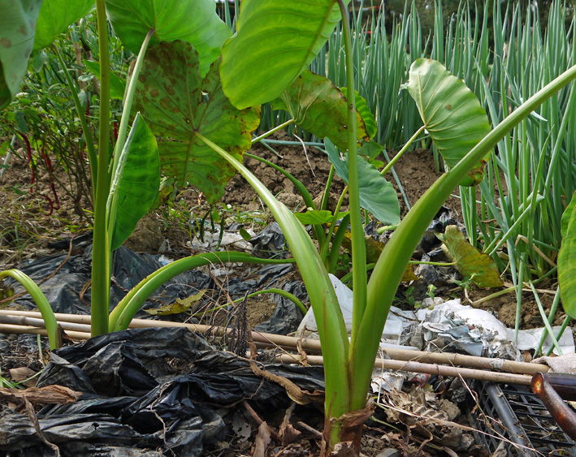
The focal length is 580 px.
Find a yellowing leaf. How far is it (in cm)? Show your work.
Location: (179, 306)
Endpoints: (149, 313), (203, 295)
Size in the image = √((203 − 149)² + (313 − 295)²) = 57 px
Actual size ≈ 14.0 cm
Depth = focal length × actual size ÷ size in the image = 580 × 14.0 ÷ 57 = 142.5 cm
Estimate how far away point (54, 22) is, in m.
1.154
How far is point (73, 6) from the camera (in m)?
1.141
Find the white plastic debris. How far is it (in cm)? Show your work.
Location: (440, 333)
Endpoints: (301, 323), (572, 342)
Size in the image = √((572 − 301)² + (342 − 323)²) = 272 px
Actual size ≈ 63.4 cm
Depth = focal length × actual size ÷ size in the image = 580 × 63.4 ÷ 272 = 135.2 cm
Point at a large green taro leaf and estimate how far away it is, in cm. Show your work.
Location: (191, 114)
Endpoints: (157, 45), (223, 191)
Size in the image = √((223 − 157)² + (191 − 45)²) = 160 px
Actual size ≈ 37.8 cm
Depth = focal length × actual size ÷ size in the image = 580 × 37.8 ÷ 160 = 137.0 cm
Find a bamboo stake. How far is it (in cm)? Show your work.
Location: (427, 368)
Endpoints: (276, 356), (530, 378)
Size in the image = √((530 − 276)² + (378 − 356)²) = 255 px
Actual size ≈ 47.7 cm
Depth = focal length × actual size ÷ size in the image = 580 × 47.7 ÷ 255 = 108.5 cm
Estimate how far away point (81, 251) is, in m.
1.654
